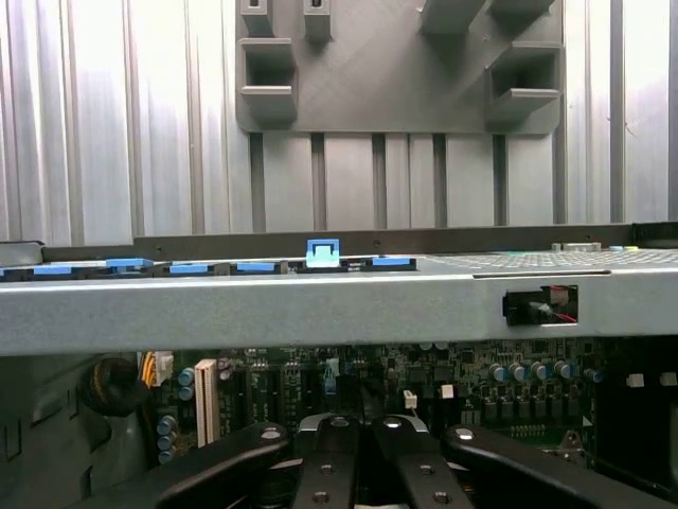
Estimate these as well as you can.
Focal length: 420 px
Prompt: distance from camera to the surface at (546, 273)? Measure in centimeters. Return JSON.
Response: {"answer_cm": 10.6}

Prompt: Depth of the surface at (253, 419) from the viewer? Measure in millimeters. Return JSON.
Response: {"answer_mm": 256}

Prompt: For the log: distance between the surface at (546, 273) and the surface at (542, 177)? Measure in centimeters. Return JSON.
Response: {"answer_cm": 19.6}

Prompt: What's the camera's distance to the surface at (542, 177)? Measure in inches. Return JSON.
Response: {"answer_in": 10.8}

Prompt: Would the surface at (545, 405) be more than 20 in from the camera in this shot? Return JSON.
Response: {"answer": false}

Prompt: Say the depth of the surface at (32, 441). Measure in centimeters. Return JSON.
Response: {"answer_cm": 16.2}

